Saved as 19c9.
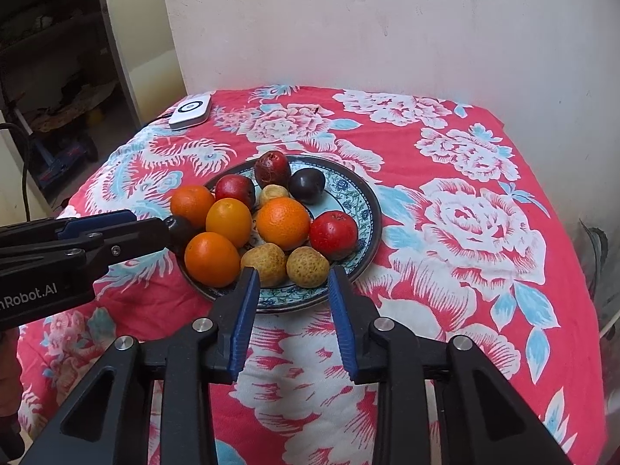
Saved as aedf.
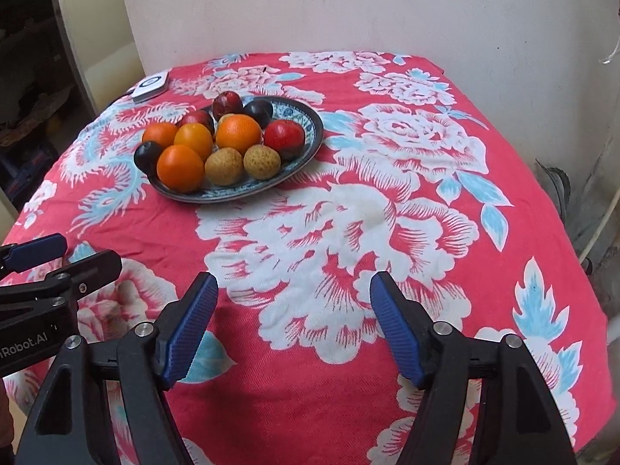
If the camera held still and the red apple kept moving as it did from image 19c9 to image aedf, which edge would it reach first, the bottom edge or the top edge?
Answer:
the top edge
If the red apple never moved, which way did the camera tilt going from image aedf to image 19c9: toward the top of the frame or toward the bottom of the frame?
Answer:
toward the top of the frame
